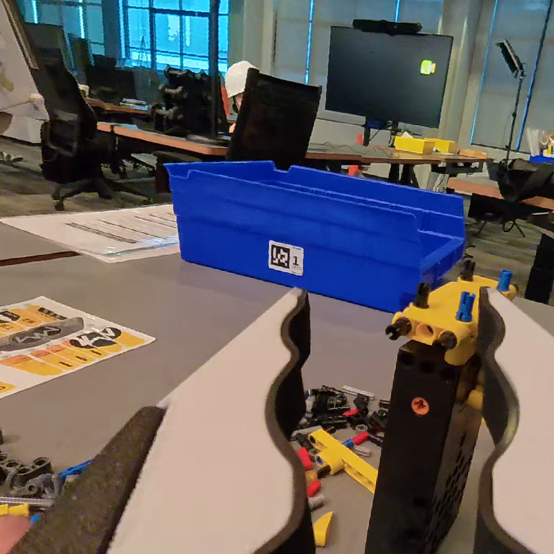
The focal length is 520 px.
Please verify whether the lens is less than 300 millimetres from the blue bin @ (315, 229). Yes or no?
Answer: no
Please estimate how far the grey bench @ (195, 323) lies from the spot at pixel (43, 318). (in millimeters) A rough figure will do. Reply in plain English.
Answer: A string stretched from the grey bench @ (195, 323) to the spot at pixel (43, 318) would measure 109 millimetres.
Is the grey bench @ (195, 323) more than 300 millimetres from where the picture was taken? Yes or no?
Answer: yes
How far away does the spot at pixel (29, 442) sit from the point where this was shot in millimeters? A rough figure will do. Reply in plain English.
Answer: Relative to the camera, the spot at pixel (29, 442) sits at a depth of 296 millimetres.
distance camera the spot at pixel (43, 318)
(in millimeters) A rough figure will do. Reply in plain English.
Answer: The range from the camera to the spot at pixel (43, 318) is 453 millimetres.
